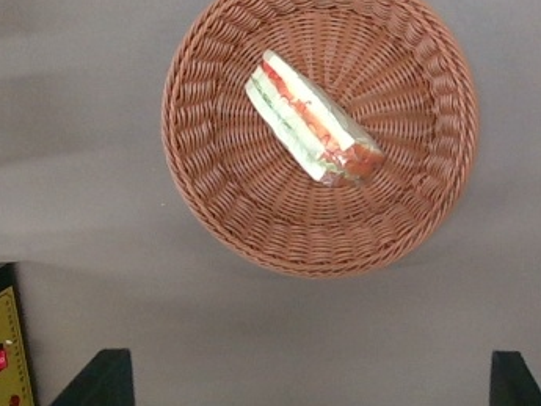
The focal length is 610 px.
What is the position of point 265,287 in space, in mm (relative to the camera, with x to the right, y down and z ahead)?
(-3, 89, 662)

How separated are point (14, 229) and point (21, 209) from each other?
24 mm

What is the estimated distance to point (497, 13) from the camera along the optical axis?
0.557m

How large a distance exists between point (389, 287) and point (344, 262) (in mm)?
79

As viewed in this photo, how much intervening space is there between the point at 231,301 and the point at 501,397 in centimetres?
55.2

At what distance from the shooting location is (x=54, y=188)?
67.7 centimetres

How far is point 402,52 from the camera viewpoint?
56.8 cm

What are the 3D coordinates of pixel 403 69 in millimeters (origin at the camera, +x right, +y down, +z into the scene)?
(129, -129, 572)

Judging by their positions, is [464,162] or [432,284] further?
[432,284]

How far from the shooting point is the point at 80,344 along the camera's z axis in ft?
2.341

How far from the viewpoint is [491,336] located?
0.632 meters

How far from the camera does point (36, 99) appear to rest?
2.156 feet

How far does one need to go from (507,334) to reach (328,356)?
0.636 feet

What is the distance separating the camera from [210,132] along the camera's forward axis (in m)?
0.616

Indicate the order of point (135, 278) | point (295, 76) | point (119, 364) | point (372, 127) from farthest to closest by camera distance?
point (135, 278)
point (372, 127)
point (295, 76)
point (119, 364)

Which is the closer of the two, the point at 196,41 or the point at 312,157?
the point at 312,157

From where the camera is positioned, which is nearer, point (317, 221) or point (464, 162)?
point (464, 162)

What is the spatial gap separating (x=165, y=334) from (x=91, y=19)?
0.339 meters

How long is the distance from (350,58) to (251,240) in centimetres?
20.1

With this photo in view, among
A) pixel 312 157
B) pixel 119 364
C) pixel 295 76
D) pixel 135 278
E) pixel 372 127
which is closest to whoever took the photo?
pixel 119 364

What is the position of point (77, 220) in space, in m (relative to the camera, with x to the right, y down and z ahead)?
(-0.200, 0.017, 0.681)

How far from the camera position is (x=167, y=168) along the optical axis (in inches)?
25.60

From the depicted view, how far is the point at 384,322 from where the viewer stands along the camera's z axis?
2.129ft
